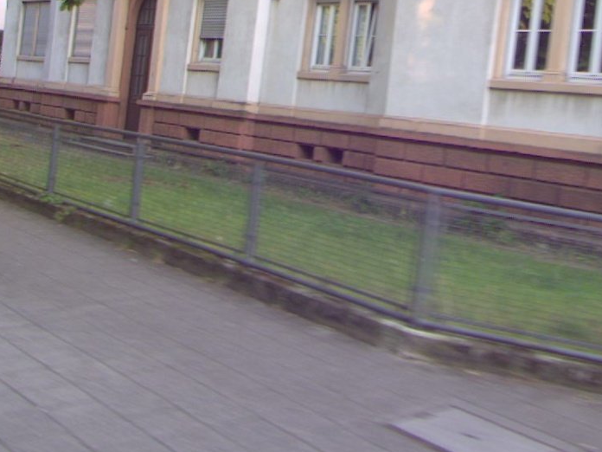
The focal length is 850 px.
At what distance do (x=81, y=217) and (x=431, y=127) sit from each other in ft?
18.2

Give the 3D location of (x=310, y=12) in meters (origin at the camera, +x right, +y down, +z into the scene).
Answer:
(0.18, -3.92, 16.15)

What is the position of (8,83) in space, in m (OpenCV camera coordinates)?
(-8.78, -4.18, 26.59)

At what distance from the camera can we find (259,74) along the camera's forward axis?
17018mm

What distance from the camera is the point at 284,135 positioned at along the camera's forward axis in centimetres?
1635

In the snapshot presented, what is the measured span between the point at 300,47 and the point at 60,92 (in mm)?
9346

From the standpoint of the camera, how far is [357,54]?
15579 mm

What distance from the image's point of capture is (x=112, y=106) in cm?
2115

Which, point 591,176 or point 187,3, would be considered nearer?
point 591,176

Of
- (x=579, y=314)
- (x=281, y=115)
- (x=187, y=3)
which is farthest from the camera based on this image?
(x=187, y=3)

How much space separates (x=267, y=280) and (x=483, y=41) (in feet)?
21.6

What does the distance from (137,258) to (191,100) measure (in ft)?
35.4

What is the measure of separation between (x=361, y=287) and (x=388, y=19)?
333 inches

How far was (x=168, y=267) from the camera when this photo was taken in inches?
307

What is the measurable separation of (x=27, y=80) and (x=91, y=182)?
15.0m

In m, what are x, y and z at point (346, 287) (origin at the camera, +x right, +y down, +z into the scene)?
(0.37, 0.47, 6.90)

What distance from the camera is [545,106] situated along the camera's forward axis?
1128cm

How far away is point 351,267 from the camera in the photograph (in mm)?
7692

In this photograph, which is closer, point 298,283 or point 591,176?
point 298,283

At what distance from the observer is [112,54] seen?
21.1m

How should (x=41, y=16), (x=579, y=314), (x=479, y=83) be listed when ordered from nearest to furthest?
(x=579, y=314), (x=479, y=83), (x=41, y=16)

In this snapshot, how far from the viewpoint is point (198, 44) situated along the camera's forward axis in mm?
18685

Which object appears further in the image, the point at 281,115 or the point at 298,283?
the point at 281,115
